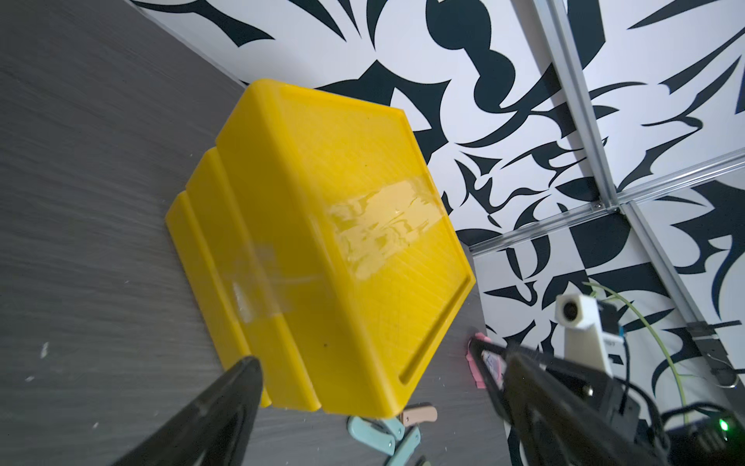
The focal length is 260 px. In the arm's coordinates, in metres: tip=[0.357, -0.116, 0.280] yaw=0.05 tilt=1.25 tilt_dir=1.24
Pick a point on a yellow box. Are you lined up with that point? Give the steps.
Yellow box: at (322, 254)
Spot straight below the gripper: (169, 401)
Gap right in the picture ~ -0.005 m, after correcting for the viewing angle (in raw pixels, the point is right of the landing spot)
Gap up in the picture ~ 0.058 m
Picture right, in the arm's axes = (cos(yaw), sin(yaw)) = (cos(0.05), sin(0.05)) = (0.999, 0.050)
Picture up, in the arm's axes = (-sin(yaw), cos(yaw)) = (-0.050, 0.999)
Move = gap right * picture right + gap up * picture up = -0.005 * (0.999, 0.050) + 0.058 * (-0.050, 0.999) = (-0.008, 0.058) m
Goal = tip + move = (0.357, -0.116) + (-0.008, 0.058) = (0.349, -0.058) m
Distance to move = sqrt((-0.008)**2 + 0.058**2) = 0.059 m
Lined up (within 0.02 m)? 0.059 >= 0.02, so no
